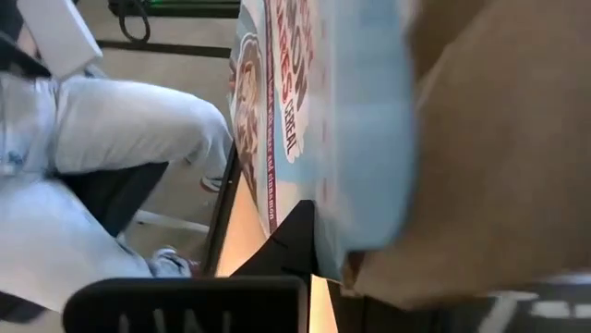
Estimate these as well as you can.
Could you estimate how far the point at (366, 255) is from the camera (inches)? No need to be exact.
3 inches

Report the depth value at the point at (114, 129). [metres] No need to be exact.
0.57 metres

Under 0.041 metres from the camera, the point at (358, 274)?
No

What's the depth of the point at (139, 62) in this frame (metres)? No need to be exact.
1.58 metres

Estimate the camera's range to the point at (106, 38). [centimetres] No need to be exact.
164 centimetres

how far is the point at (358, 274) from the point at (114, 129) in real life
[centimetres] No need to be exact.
62 centimetres

